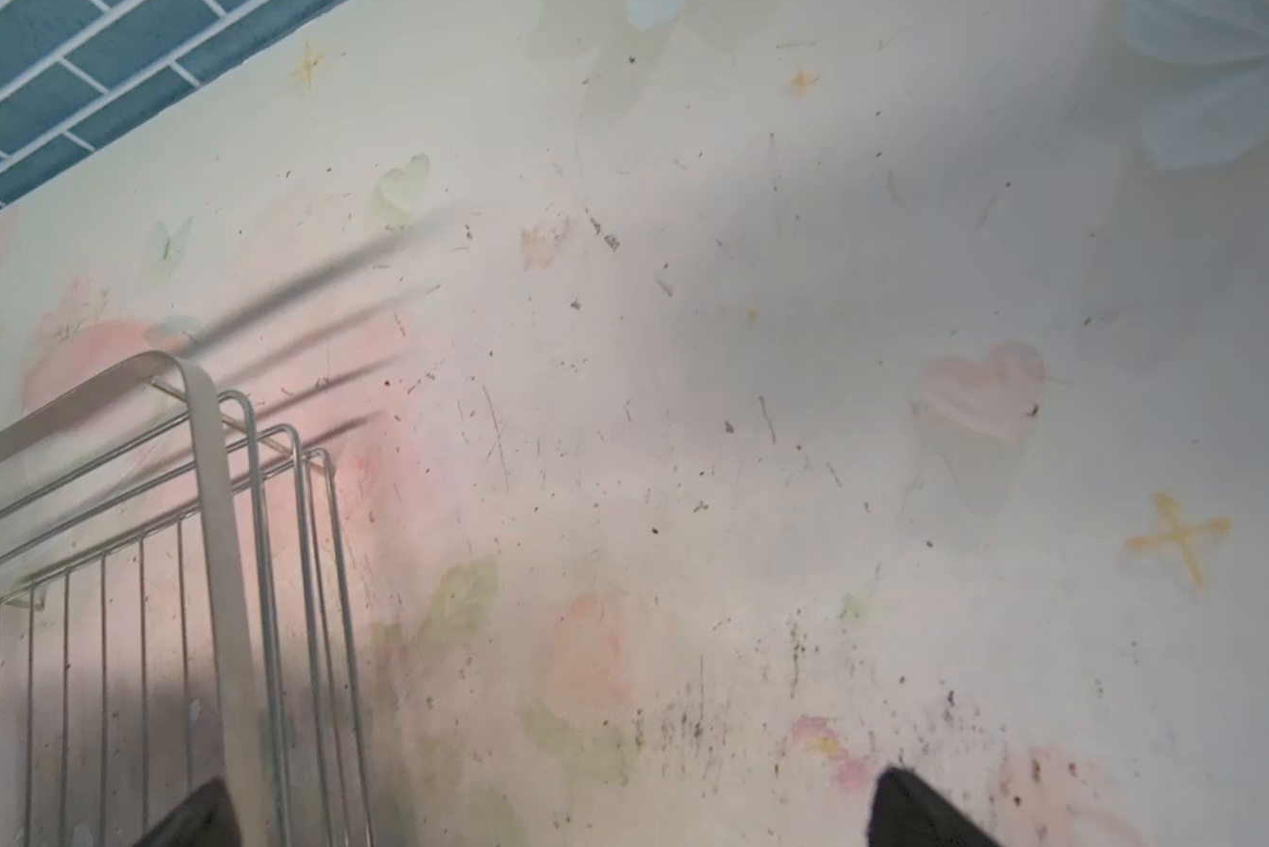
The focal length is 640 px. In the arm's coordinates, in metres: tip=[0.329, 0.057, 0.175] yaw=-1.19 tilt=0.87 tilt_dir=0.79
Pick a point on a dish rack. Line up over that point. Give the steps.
Dish rack: pixel (57, 674)
Going straight down, the gripper lands at: (728, 719)
Error right in the picture ~ -0.399 m
Error up in the picture ~ 0.013 m
Picture right, in the arm's axes = (cos(yaw), sin(yaw)) = (cos(-1.19), sin(-1.19)) = (0.372, -0.928)
Picture up, in the arm's axes = (-sin(yaw), cos(yaw)) = (0.928, 0.372)
Move = error right * picture right + error up * picture up = -0.399 * (0.372, -0.928) + 0.013 * (0.928, 0.372) = (-0.136, 0.375) m
New position = tip + move = (0.329, 0.057) + (-0.136, 0.375) = (0.193, 0.432) m
Distance to move = sqrt((-0.136)**2 + 0.375**2) = 0.399 m
Already lined up (within 0.02 m)? 0.399 >= 0.02, so no
